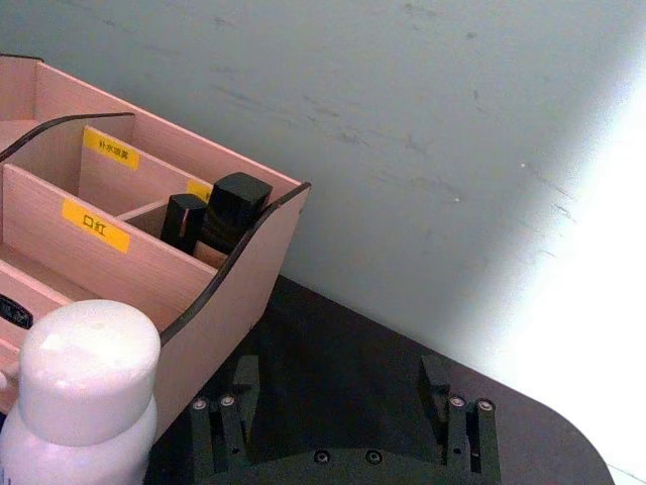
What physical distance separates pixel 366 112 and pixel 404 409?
10.50 inches

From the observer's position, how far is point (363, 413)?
31.2 centimetres

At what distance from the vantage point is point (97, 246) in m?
0.245

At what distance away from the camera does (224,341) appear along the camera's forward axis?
284 mm

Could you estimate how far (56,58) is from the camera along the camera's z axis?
450mm

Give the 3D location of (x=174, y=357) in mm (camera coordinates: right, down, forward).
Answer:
(-74, 58, 200)

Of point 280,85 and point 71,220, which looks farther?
point 280,85

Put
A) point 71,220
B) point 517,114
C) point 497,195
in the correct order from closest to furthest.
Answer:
point 71,220 < point 517,114 < point 497,195

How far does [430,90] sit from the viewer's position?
352mm

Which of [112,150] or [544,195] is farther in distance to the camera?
[544,195]

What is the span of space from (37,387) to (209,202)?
149 millimetres

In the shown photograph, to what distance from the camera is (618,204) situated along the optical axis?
341 millimetres

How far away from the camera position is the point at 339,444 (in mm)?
281

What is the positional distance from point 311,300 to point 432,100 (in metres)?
0.228

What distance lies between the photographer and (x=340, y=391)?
323 mm

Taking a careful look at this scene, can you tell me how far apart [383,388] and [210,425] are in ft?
0.792

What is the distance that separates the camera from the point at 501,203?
367mm

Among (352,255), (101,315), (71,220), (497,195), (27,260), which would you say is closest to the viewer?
(101,315)

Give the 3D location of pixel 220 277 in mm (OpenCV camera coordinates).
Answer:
(-55, 19, 219)

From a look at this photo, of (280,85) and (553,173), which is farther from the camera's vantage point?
(280,85)

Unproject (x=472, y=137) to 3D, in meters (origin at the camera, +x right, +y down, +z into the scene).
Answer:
(0.137, -0.094, 0.356)

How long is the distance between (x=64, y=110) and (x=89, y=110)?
0.097 ft

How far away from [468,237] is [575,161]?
11.0 centimetres
